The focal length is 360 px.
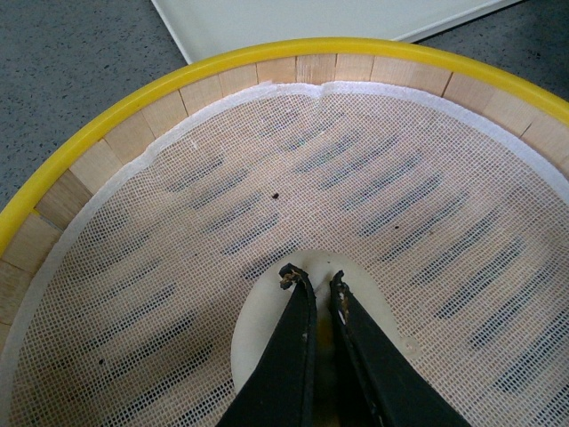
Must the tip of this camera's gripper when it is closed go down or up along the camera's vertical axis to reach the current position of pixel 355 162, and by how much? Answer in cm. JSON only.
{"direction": "up", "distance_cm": 4.7}

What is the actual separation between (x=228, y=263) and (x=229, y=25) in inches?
8.10

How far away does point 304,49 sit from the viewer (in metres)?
0.148

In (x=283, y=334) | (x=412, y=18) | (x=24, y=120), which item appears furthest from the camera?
(x=412, y=18)

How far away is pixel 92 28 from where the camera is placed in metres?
0.275

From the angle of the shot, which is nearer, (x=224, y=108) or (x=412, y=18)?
(x=224, y=108)

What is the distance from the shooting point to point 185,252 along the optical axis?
0.472 feet

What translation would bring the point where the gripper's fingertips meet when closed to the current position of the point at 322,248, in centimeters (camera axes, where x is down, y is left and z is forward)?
(-0.9, -0.6, 4.1)

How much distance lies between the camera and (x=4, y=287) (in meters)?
0.111

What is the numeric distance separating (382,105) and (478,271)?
0.083 m

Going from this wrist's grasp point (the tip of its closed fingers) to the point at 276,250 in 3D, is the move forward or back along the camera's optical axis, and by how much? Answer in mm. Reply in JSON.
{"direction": "forward", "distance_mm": 42}

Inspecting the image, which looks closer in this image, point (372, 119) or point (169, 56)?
point (372, 119)

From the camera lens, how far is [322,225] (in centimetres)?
14.8

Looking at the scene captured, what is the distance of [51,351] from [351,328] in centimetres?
10.6

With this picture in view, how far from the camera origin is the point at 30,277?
121 mm

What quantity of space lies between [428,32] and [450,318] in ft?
0.674

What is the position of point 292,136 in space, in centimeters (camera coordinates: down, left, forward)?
(-3.9, -0.4, 16.8)

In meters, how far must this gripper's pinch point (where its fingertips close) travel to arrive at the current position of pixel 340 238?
0.047

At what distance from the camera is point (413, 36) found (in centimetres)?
24.1

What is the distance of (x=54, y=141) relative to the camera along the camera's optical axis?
0.217m

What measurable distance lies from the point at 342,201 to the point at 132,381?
0.104 meters

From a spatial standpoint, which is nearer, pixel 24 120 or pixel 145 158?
pixel 145 158

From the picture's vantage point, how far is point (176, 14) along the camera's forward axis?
27.0 cm

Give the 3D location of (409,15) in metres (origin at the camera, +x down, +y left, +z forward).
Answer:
(-0.150, -0.092, 0.260)

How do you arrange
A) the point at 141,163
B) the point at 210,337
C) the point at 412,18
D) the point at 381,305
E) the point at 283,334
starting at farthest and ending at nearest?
the point at 412,18, the point at 141,163, the point at 210,337, the point at 381,305, the point at 283,334

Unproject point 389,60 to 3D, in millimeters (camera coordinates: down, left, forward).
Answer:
(-67, -44, 148)
